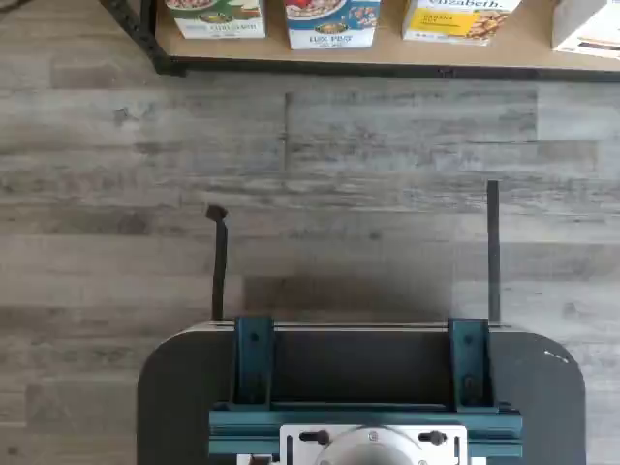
Question: Estimate depth: the spot at pixel column 99, row 29.
a: 150 centimeters
b: 100 centimeters
Answer: b

Question: What's the distance to the spot at pixel column 128, row 48 from the camera position?
a: 50 centimeters
b: 100 centimeters
c: 202 centimeters
Answer: b

Question: Camera-to-spot at pixel column 147, row 76 range?
a: 167 centimeters
b: 100 centimeters
Answer: b

Question: Give an estimate of the distance between the spot at pixel column 128, row 48 and the spot at pixel column 230, row 99.
a: 41 centimeters
b: 86 centimeters
c: 19 centimeters
d: 183 centimeters
Answer: c

Question: What's the length of the vector from the spot at pixel column 147, row 76 to the spot at pixel column 99, row 29?
a: 6 centimeters
b: 12 centimeters
Answer: b

Question: What's the depth of the spot at pixel column 230, row 99 in this frame?
a: 171 centimeters
b: 99 centimeters
c: 58 centimeters
d: 34 centimeters
Answer: b

Question: Report the depth value at the spot at pixel column 598, row 200.
a: 51 centimeters
b: 98 centimeters
Answer: b

